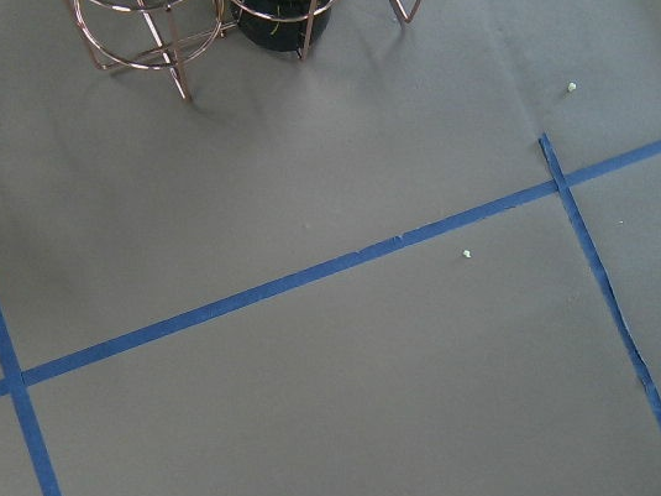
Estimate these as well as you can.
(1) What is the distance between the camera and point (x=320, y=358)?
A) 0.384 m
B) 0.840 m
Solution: A
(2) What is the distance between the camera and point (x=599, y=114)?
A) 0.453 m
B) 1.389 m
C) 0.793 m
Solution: A
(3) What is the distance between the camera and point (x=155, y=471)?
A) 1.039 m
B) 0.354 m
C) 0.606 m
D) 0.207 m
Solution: B
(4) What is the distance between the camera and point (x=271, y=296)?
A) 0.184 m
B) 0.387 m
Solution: B
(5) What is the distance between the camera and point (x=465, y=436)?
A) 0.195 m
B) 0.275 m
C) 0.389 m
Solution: C
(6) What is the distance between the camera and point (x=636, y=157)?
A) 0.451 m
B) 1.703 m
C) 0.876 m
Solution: A
